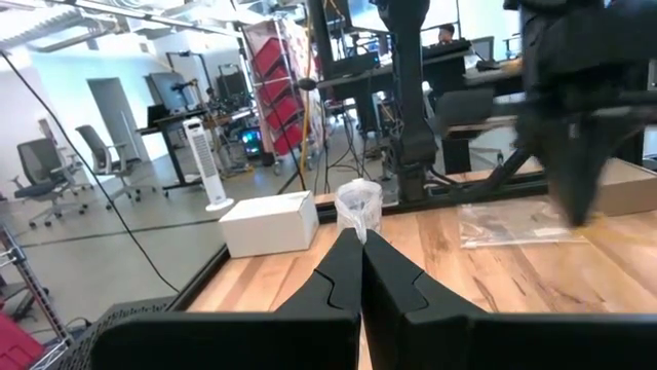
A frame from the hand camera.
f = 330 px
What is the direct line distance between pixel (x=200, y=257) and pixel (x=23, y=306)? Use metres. ~1.148 metres.
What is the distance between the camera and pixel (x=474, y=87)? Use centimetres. ~91.6 centimetres.
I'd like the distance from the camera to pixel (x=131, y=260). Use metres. ~2.576 metres.
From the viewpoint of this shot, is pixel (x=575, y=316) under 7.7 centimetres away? Yes.
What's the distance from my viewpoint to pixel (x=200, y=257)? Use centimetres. ~235.3 centimetres.
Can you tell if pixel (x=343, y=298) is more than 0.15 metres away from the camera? No.
